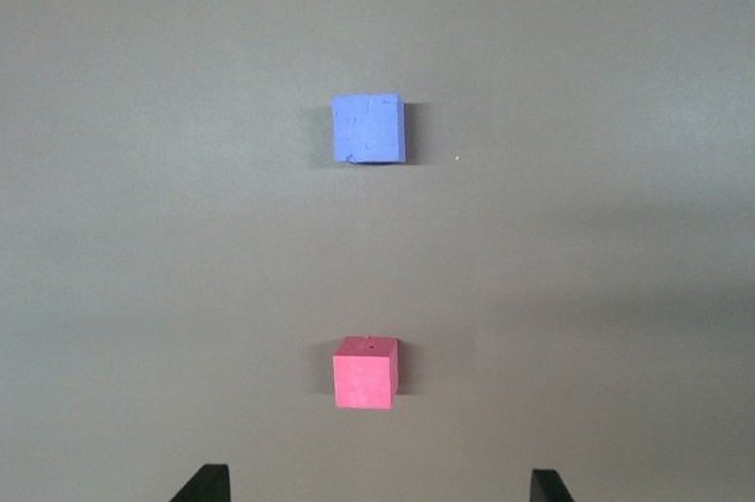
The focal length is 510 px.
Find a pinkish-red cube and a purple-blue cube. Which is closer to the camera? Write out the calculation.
Pinkish-red cube: at (363, 359), depth: about 52.5 cm
Purple-blue cube: at (366, 118), depth: about 46.2 cm
Compare the depths: 46.2 < 52.5
Answer: purple-blue cube
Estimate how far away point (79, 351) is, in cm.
61.8
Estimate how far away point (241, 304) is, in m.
0.58
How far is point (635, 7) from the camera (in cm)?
47.0
